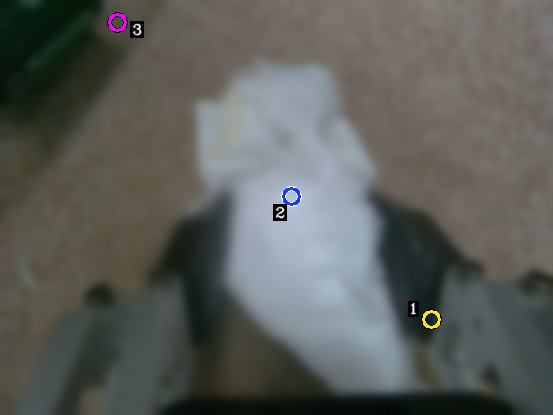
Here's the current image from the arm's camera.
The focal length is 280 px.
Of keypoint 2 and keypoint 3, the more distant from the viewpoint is keypoint 3.
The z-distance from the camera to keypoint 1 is 9.7 cm.
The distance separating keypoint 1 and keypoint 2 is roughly 6.2 cm.
